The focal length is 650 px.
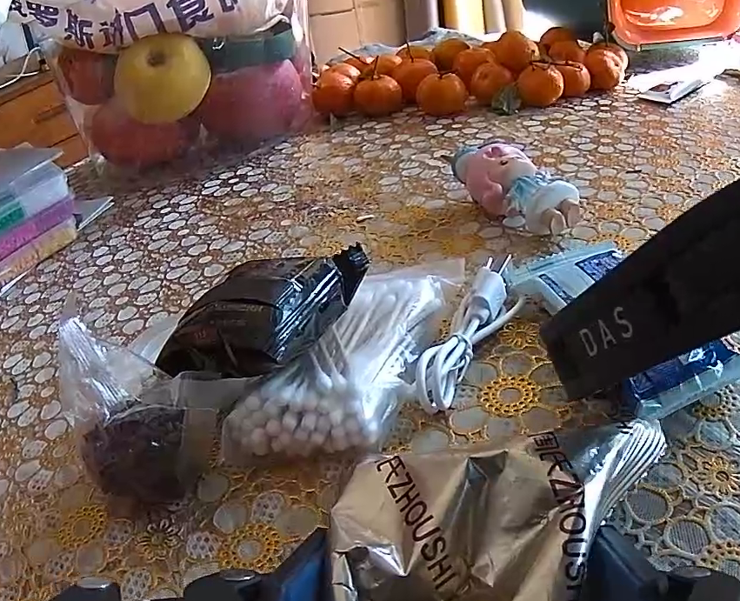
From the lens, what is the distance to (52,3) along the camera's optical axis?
354 mm

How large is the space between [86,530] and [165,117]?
30.8cm

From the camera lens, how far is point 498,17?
148.2cm

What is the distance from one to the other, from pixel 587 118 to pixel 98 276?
32.5 centimetres

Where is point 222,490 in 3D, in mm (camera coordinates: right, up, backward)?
(-48, -59, -199)

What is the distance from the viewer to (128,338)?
28.5 cm

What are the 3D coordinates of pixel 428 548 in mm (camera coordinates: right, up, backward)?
(11, -51, -129)

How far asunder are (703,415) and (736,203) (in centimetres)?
13.0

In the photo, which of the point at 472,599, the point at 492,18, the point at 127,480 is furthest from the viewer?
the point at 492,18

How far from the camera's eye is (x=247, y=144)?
0.460 meters

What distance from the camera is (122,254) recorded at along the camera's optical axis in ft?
1.193

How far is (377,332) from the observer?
0.709 ft

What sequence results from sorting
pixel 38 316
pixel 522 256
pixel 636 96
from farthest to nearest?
pixel 636 96 → pixel 38 316 → pixel 522 256

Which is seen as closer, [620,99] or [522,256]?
[522,256]

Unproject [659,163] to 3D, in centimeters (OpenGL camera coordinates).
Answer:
(16.3, 8.3, -34.4)

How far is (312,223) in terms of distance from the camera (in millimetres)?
343

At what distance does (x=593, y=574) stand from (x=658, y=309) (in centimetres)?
5.9

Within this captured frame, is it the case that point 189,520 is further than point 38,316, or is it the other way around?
point 38,316

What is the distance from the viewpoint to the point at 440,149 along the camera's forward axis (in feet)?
1.322

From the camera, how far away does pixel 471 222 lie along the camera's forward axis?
315 mm

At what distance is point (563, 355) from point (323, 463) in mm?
113

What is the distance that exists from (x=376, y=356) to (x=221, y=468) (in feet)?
0.208

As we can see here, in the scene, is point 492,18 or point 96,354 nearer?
point 96,354
